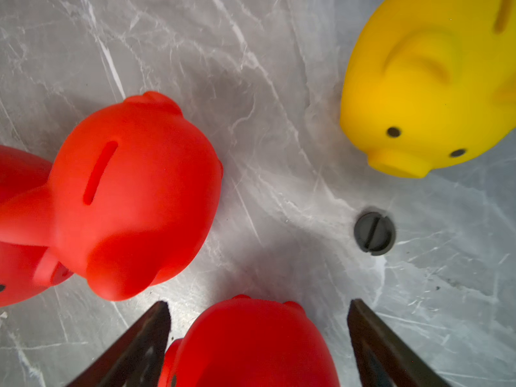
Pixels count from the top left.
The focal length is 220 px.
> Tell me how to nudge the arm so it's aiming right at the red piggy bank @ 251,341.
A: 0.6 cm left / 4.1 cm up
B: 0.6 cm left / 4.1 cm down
B
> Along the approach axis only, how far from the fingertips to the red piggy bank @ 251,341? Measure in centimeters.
1.3 cm
